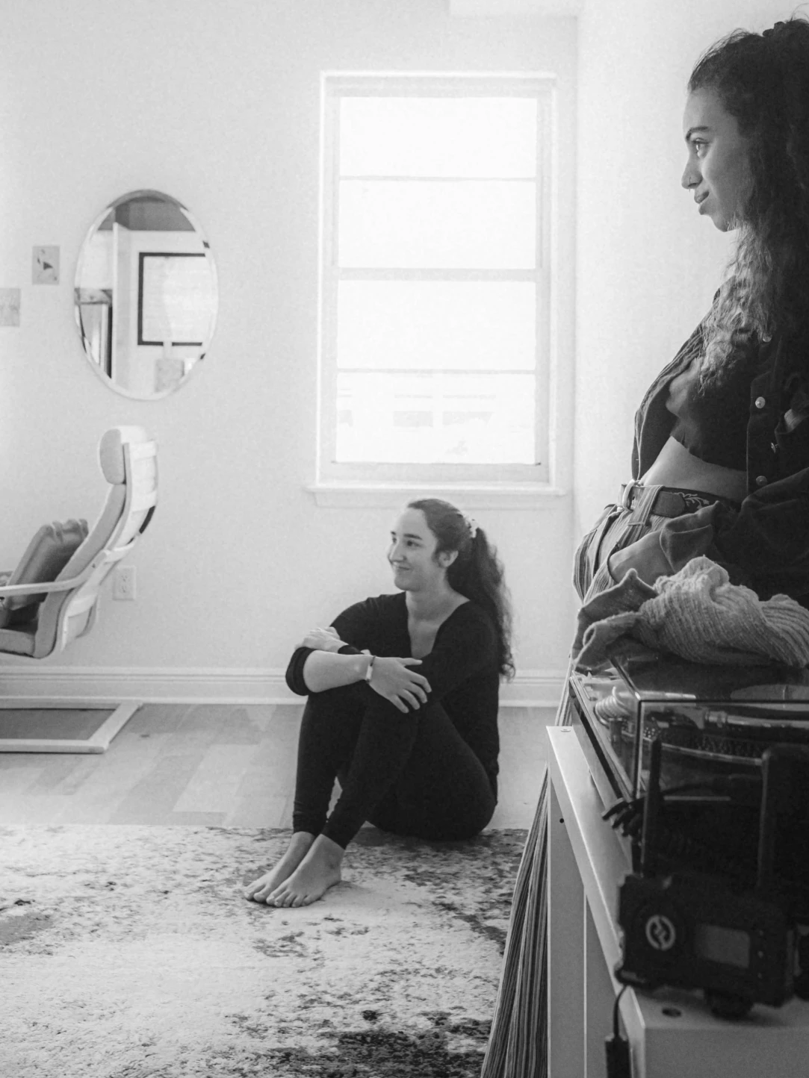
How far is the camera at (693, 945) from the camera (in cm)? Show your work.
Edge pixels: (621, 945), (793, 945)
Real size: about 10.3 cm
Size in the image = 793 - 621 = 172 px
Focal length: about 1220 px
Distance from the camera = focal length * real size / size in the image = 1220 * 10.3 / 172 = 73.1 cm
